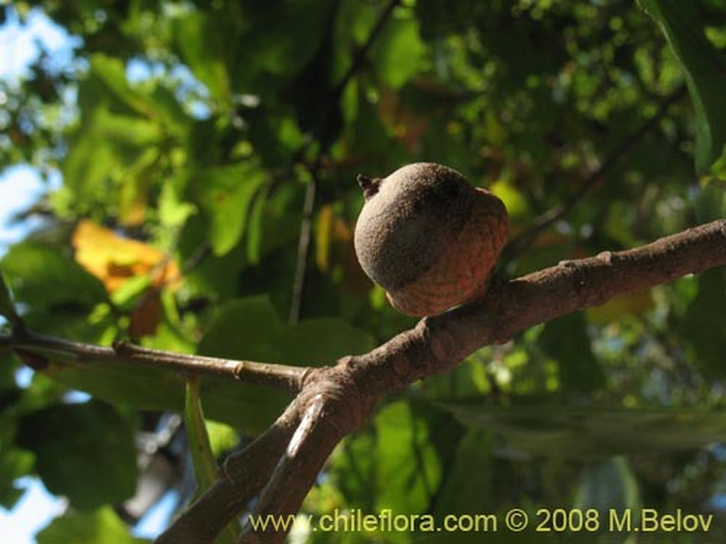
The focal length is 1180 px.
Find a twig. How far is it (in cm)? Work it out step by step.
Pixel: (587, 183)
Edges: (501, 263), (684, 90)
Apparent size = √((684 − 501)² + (263 − 90)²) = 252 px
Physical size ≈ 6.0 cm
Depth = focal length × physical size ÷ apparent size = 1180 × 6.0 ÷ 252 = 28.1 cm
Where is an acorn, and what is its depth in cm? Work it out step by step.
Pixel: (429, 237)
Edges: (359, 176), (485, 290)
Apparent size = √((485 − 359)² + (290 − 176)²) = 170 px
Physical size ≈ 2.4 cm
Depth = focal length × physical size ÷ apparent size = 1180 × 2.4 ÷ 170 = 16.7 cm
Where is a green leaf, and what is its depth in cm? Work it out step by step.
Pixel: (230, 343)
Edges: (55, 380), (369, 337)
Apparent size = √((369 − 55)² + (380 − 337)²) = 317 px
Physical size ≈ 5.6 cm
Depth = focal length × physical size ÷ apparent size = 1180 × 5.6 ÷ 317 = 20.8 cm
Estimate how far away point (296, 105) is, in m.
0.30
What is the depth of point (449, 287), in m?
0.16
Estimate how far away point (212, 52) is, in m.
0.31
